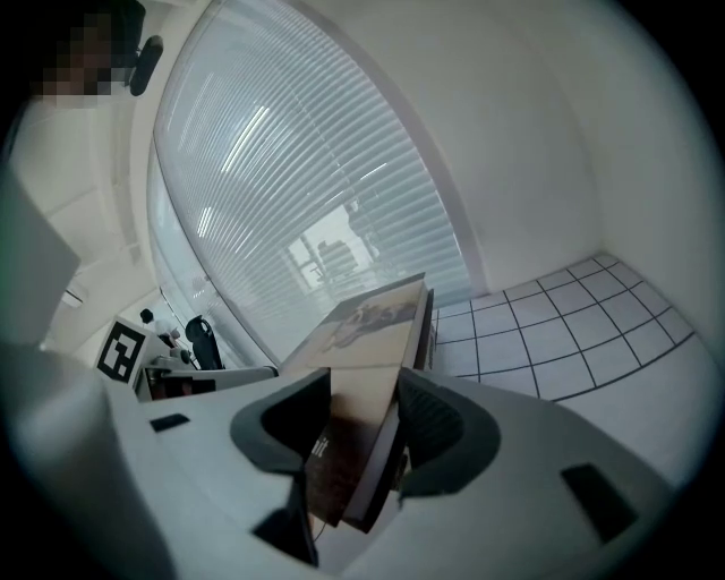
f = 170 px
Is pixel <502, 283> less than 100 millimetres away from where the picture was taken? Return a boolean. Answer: False
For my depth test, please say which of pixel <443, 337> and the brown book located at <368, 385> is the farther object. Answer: Looks like pixel <443, 337>.
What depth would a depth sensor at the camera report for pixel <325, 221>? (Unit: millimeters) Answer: 389 millimetres, roughly.
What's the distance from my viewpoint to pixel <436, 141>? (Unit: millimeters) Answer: Around 206 millimetres.
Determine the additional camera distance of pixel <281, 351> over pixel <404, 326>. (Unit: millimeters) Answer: 715 millimetres, approximately.
